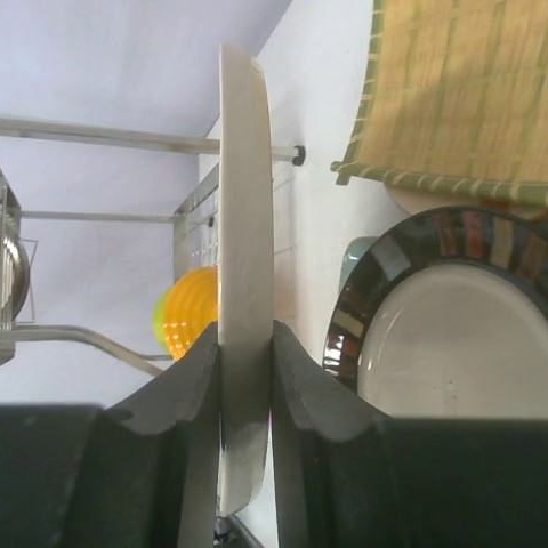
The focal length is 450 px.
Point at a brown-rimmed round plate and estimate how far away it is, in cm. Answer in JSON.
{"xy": [466, 343], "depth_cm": 25.8}
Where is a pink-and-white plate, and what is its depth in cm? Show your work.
Position in the image: (246, 206)
Opposite edges: (243, 507), (247, 54)
Size in pixels = sqrt((247 - 243)^2 + (507 - 54)^2) = 453 px
Actual size ≈ 13.1 cm
Depth = focal length * actual size / size in pixels = 450 * 13.1 / 453 = 13.0 cm
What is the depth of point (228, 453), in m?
0.117
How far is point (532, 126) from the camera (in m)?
0.235
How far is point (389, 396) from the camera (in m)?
0.313
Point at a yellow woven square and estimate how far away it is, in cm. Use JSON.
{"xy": [489, 91], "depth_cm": 26.2}
